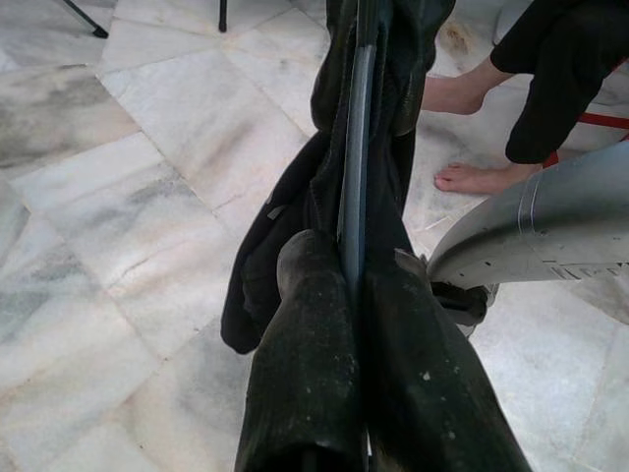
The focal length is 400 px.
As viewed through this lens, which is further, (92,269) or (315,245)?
(92,269)

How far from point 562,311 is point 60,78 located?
1403mm

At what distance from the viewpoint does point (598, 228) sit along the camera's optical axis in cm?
29.0

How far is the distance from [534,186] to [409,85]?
27.8 cm

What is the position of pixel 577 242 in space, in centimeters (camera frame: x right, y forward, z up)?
(20.5, 31.2, -0.5)

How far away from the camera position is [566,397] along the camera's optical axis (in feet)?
2.664

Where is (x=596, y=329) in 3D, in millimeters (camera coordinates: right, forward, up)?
(623, 885, -211)

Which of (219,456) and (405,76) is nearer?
(405,76)

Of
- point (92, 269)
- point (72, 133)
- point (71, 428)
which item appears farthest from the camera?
point (72, 133)

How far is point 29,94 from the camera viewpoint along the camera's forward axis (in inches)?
41.17

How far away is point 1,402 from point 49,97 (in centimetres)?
75.2

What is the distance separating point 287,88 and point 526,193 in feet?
2.975

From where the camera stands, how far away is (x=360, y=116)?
0.097 metres

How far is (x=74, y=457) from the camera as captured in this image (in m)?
0.708

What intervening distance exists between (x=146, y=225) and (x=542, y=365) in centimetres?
92.0

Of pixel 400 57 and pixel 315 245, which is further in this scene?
pixel 400 57

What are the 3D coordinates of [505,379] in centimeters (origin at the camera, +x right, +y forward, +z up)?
(39.0, 82.2, -29.8)

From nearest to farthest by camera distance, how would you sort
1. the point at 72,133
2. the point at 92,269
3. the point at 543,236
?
the point at 543,236 < the point at 92,269 < the point at 72,133

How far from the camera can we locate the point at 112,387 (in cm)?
76.1

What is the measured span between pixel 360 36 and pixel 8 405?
3.058 feet

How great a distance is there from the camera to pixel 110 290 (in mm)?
842

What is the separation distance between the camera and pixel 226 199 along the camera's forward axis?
961 mm

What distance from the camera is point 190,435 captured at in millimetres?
739
